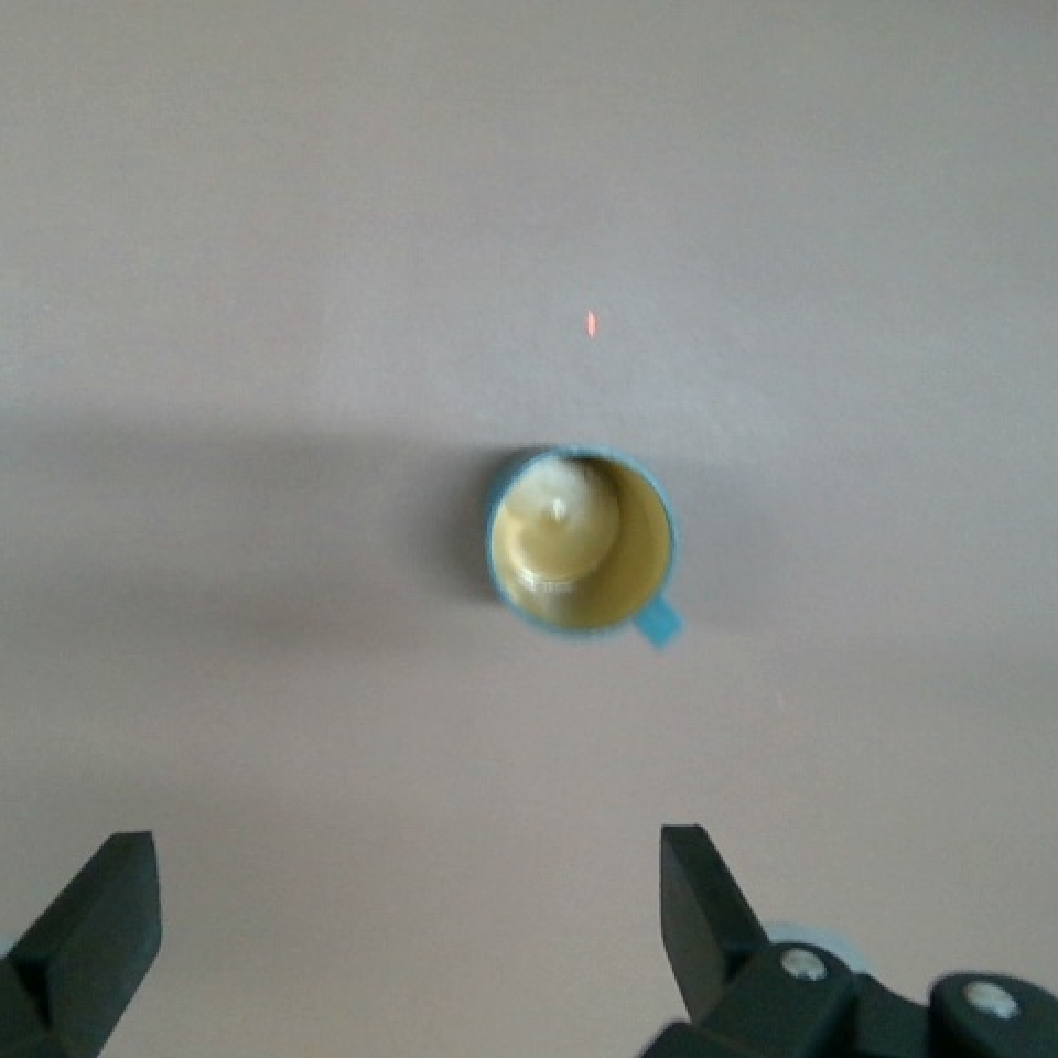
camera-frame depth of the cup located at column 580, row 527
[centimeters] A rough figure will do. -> I'd say 45 centimeters.
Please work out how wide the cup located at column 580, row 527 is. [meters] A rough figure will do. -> It's about 0.10 meters across.
